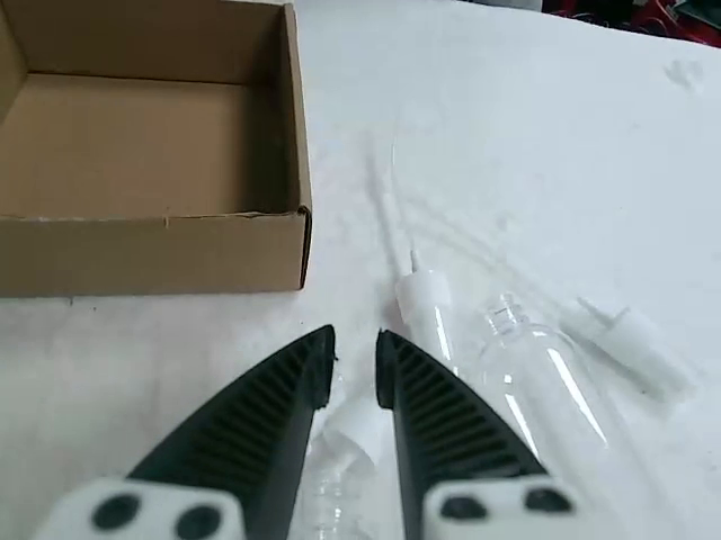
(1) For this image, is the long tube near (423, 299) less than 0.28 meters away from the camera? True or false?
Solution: true
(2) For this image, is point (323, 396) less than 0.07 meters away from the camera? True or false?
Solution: false
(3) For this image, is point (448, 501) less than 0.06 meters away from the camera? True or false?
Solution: false
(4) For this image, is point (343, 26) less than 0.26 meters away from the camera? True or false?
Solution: false
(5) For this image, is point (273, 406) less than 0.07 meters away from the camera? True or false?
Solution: false
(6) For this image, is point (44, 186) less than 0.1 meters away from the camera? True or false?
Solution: false
